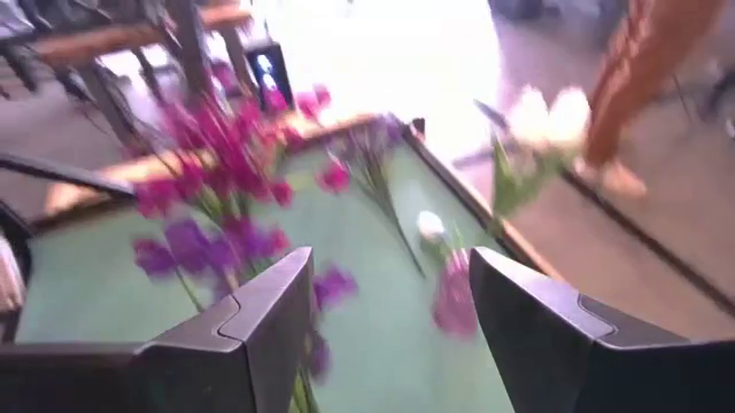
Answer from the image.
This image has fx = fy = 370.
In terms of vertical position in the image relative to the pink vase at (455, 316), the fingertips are further up.
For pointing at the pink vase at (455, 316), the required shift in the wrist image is down.
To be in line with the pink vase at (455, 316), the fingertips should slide 10.4 cm to the right.
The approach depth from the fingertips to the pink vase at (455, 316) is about 30.3 cm.
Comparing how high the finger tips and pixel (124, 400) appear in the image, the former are higher.
